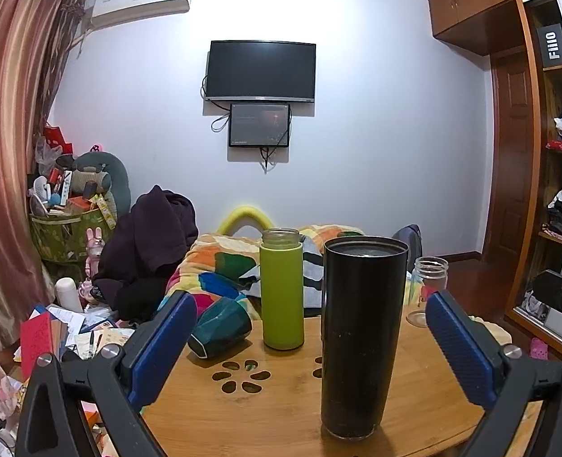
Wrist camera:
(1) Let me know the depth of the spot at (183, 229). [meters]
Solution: 1.079
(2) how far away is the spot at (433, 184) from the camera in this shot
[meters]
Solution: 1.996
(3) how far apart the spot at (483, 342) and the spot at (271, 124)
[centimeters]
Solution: 179.0
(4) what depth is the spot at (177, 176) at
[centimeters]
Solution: 179.5
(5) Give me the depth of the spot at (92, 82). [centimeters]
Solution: 151.9
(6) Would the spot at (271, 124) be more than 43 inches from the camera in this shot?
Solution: Yes.
